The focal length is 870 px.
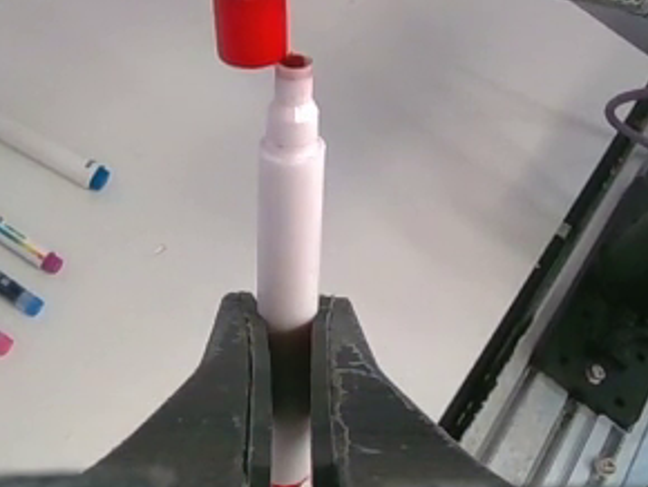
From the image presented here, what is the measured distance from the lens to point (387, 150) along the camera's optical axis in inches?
22.57

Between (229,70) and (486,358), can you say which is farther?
(229,70)

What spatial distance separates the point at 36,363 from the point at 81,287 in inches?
1.87

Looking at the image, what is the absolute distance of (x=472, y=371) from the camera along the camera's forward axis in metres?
0.512

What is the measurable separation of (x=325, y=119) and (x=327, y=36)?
7.9 centimetres

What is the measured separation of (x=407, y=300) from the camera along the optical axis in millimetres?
515

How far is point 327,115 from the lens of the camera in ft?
1.877

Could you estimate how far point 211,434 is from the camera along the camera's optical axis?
0.288ft

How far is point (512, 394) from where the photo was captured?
0.506 m

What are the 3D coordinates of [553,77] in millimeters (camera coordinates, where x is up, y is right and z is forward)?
(130, 178, 677)

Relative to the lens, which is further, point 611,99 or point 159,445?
point 611,99

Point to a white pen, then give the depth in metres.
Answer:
[289,211], 0.115 metres

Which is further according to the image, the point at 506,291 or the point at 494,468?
the point at 506,291

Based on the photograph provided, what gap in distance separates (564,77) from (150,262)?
380 mm

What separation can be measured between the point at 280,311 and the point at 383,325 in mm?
378

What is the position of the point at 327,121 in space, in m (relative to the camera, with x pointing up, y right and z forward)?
(0.080, 0.002, 0.569)

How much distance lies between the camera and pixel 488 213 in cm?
57.5

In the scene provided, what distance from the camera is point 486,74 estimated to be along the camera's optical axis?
2.129 feet
